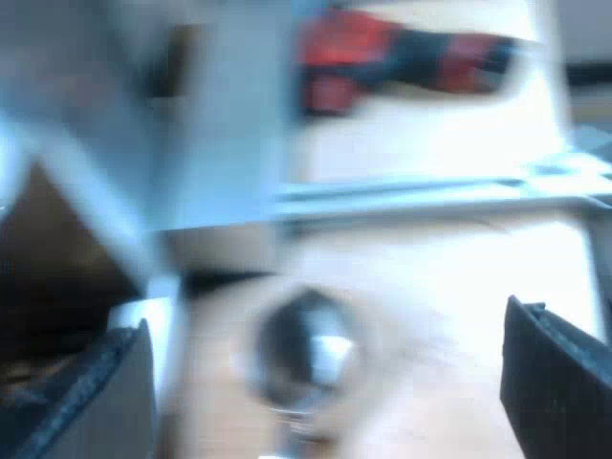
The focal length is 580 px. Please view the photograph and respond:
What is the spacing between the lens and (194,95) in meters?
0.488

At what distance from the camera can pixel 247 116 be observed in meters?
0.465

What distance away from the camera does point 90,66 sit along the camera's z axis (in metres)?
0.356

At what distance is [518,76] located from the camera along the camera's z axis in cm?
54.0

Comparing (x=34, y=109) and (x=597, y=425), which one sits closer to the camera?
(x=597, y=425)

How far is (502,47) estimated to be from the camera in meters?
0.514

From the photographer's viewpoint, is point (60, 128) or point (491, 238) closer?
point (60, 128)

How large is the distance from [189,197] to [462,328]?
220 millimetres

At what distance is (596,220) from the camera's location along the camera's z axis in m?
0.450

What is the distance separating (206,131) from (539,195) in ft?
0.855

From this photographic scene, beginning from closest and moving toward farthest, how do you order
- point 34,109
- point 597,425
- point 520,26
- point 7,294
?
1. point 597,425
2. point 34,109
3. point 7,294
4. point 520,26

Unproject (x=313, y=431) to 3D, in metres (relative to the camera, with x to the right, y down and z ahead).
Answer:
(-0.001, 0.129, 0.395)

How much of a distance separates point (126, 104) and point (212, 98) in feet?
0.301

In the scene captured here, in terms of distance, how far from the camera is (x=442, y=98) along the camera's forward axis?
541 millimetres

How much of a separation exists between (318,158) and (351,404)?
225 millimetres

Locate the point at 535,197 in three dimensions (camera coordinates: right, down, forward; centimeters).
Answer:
(16.5, -3.2, 44.1)

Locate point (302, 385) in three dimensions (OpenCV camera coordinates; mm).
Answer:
(-7, 86, 342)

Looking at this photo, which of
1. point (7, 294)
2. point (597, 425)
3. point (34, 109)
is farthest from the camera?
point (7, 294)

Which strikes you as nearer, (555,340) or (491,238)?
(555,340)

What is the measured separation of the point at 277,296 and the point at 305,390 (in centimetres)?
12.8

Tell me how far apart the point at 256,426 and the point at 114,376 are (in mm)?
345

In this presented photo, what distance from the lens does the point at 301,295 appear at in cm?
35.6

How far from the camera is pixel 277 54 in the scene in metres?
0.498
